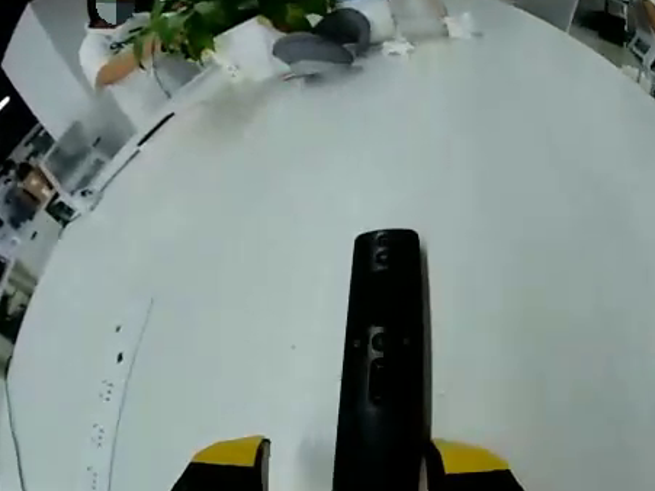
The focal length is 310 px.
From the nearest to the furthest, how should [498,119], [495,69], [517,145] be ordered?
[517,145]
[498,119]
[495,69]

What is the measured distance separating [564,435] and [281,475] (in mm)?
138

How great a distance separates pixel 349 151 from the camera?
25.3 cm

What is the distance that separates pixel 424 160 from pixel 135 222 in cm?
34.4

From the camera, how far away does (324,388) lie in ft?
0.466

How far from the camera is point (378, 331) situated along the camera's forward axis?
0.137m

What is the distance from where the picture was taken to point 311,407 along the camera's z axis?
138 millimetres

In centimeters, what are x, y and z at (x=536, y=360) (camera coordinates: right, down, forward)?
(9.7, 5.1, 11.1)

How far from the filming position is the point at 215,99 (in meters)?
0.538

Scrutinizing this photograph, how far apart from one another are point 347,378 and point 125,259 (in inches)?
11.82

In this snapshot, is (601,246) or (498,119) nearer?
(601,246)

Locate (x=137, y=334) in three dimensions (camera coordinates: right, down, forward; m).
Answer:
(-0.165, 0.070, 0.219)

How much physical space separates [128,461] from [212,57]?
615 mm

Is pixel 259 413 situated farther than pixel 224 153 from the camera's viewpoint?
No

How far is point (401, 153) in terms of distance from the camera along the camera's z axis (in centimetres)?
23.0

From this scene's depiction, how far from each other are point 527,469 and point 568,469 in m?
0.021

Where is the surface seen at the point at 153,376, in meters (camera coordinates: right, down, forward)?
(-0.132, 0.092, 0.186)

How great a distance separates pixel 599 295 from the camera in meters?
0.114

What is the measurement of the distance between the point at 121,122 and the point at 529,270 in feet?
7.919

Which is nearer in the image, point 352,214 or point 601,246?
point 601,246

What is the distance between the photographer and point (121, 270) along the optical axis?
11.42 inches

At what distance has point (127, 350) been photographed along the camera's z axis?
0.213m

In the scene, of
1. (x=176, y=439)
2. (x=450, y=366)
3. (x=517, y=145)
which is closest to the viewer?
(x=450, y=366)
